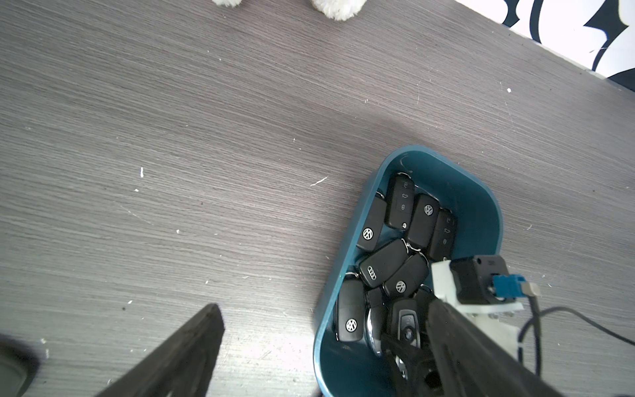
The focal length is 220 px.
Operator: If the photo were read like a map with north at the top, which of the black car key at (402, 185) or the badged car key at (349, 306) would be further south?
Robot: The badged car key.
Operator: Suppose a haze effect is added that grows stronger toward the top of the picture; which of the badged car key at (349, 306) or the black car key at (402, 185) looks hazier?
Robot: The black car key.
